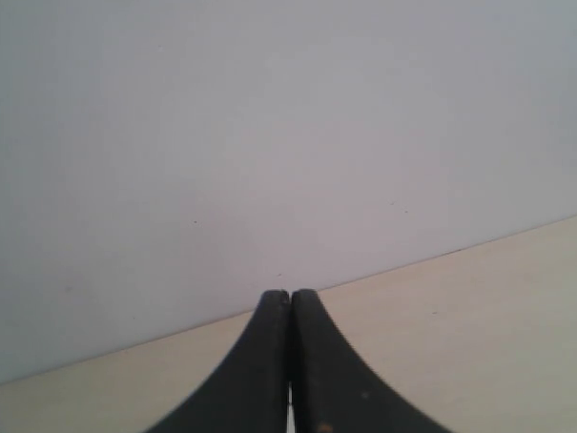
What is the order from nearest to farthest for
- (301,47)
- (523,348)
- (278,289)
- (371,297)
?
(523,348), (301,47), (371,297), (278,289)

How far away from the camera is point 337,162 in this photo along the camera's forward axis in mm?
647

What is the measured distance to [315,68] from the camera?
0.60 meters

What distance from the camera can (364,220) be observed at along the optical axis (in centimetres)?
68.1

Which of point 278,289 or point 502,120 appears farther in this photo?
point 278,289

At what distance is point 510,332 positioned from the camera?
1.615 ft

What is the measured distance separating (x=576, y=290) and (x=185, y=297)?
1.680 ft

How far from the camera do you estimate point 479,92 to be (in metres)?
0.61

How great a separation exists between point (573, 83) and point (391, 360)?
1.413 feet

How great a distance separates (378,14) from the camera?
1.886ft

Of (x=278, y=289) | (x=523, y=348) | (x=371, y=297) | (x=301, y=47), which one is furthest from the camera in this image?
(x=278, y=289)

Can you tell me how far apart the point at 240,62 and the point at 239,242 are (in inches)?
10.02

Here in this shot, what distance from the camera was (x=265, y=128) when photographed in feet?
2.05

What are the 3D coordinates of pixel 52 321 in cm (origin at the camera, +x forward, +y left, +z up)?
(73.2, 36.0, -16.1)

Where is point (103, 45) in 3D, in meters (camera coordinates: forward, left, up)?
(0.581, 0.231, 0.214)

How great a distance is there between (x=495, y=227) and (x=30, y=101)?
2.165 ft

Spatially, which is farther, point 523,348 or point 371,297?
point 371,297

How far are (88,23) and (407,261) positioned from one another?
0.54 m

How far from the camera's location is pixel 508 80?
0.61 meters

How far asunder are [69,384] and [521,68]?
769 millimetres

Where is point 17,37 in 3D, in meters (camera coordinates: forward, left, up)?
(0.575, 0.335, 0.221)

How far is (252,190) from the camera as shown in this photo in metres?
0.66

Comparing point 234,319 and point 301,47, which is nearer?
point 301,47
